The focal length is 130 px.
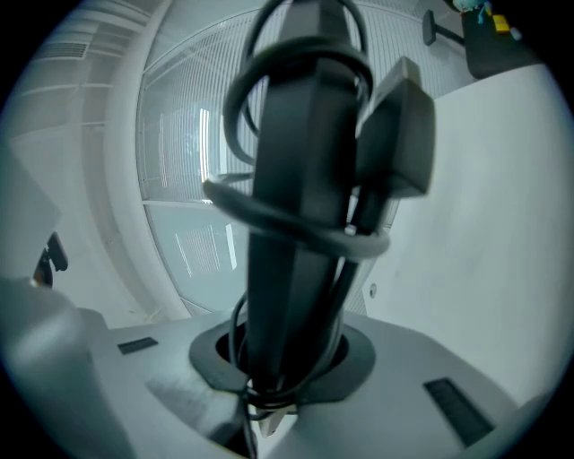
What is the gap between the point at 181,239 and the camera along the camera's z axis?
81.6 centimetres

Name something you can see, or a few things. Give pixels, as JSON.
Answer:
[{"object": "black block", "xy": [398, 134]}]

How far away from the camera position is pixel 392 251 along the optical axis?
1.319 ft

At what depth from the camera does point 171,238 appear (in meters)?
0.852

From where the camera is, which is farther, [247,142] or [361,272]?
[361,272]

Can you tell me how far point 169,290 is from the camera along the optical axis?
1.226 meters

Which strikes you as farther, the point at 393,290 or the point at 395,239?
the point at 395,239

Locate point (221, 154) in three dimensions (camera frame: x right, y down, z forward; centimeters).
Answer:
(-28.5, -33.4, 51.6)

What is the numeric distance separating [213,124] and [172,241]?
2.884 ft

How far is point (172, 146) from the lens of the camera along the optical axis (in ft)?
1.824

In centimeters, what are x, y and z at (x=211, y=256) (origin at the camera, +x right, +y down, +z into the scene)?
(-47.8, 16.6, 78.4)

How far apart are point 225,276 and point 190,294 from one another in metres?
0.702

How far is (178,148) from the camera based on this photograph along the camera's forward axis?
552 millimetres

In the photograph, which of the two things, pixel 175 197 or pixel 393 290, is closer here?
pixel 393 290

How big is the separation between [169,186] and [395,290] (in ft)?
3.982

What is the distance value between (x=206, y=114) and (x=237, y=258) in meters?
0.745

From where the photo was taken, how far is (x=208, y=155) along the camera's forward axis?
1.745 ft

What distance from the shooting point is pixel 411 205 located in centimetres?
33.2
